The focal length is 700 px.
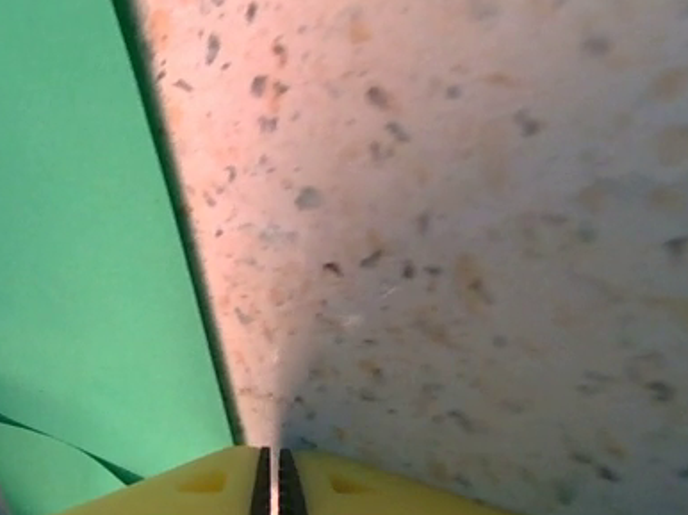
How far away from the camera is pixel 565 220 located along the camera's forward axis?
0.060m

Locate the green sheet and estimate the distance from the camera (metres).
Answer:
[16, 196], 0.116 metres

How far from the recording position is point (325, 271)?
79mm

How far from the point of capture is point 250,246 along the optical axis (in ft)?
0.280

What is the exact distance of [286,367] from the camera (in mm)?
89

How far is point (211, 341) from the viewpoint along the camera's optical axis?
9.7 cm

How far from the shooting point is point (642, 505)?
6.5cm

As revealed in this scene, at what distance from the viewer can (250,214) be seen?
0.083 metres

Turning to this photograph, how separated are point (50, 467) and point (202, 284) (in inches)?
3.07

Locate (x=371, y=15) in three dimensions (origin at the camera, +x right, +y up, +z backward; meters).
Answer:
(0.003, 0.023, -0.064)

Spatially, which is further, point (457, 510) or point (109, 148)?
point (109, 148)

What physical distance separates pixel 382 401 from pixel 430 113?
0.034m

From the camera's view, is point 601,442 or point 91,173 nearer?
point 601,442

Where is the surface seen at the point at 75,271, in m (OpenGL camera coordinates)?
(-0.044, -0.002, -0.112)

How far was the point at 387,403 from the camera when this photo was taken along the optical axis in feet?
0.263

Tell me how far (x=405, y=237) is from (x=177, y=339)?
0.143 ft

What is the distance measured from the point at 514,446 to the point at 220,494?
3.1 cm
